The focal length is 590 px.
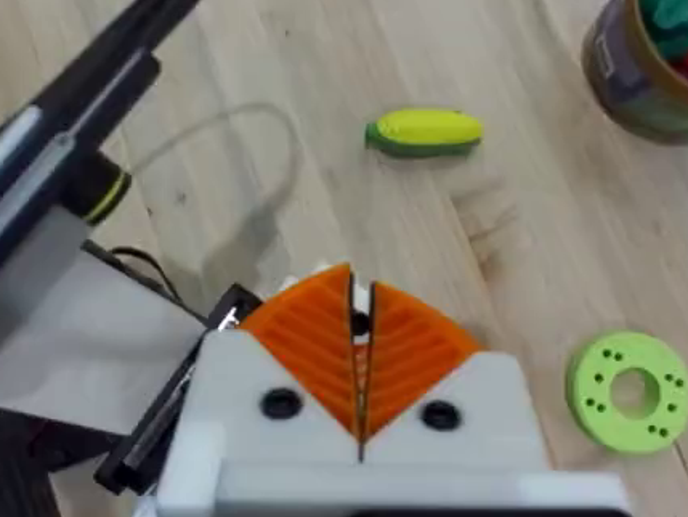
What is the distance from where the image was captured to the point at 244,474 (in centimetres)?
11.0

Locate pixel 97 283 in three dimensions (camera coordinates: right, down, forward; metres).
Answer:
(-0.085, 0.009, 0.203)

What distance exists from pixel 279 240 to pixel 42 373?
27.6 centimetres

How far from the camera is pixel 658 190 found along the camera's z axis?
1.553ft

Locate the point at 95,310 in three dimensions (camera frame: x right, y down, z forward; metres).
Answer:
(-0.087, 0.018, 0.204)

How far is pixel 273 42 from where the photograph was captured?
1.572 feet

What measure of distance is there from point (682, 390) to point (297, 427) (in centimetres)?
40.8

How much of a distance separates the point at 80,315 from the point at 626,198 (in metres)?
0.42

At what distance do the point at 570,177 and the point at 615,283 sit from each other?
0.09 meters

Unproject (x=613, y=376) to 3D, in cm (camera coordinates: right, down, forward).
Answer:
(19.8, 8.7, 43.2)

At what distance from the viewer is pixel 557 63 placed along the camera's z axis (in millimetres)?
484

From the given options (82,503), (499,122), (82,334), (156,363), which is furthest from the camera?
(499,122)

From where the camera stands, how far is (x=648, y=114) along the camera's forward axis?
0.44m

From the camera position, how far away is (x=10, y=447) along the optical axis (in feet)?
4.27

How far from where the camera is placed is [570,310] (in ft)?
1.50

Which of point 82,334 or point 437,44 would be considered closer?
point 82,334

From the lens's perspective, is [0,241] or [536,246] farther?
[536,246]

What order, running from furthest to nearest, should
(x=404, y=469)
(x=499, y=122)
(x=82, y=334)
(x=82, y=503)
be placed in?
(x=499, y=122)
(x=82, y=503)
(x=82, y=334)
(x=404, y=469)

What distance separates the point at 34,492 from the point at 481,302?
124.7cm

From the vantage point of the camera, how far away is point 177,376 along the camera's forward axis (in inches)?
9.81

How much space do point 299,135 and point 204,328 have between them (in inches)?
9.78

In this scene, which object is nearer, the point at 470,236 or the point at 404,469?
the point at 404,469

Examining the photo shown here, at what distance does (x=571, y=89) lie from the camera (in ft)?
1.58
